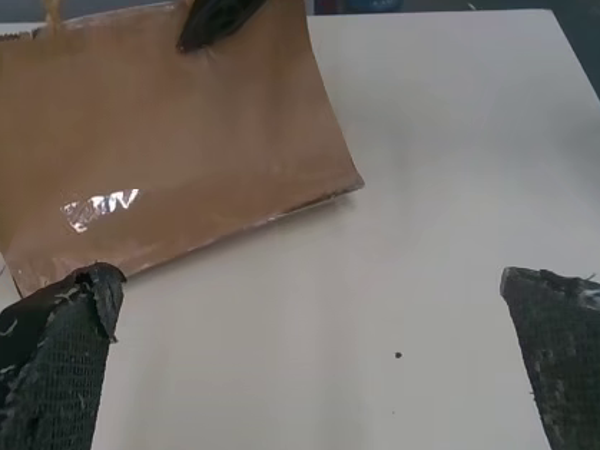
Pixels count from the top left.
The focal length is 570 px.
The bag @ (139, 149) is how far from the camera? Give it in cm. Approximately 30.0 centimeters
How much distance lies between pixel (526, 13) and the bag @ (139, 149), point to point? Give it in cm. Approximately 42.2 centimeters
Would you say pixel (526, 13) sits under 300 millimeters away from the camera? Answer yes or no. No
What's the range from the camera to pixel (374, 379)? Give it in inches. Approximately 10.4 inches
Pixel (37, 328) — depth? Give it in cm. Approximately 7.0 centimeters
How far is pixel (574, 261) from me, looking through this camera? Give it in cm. Approximately 31.6 centimeters
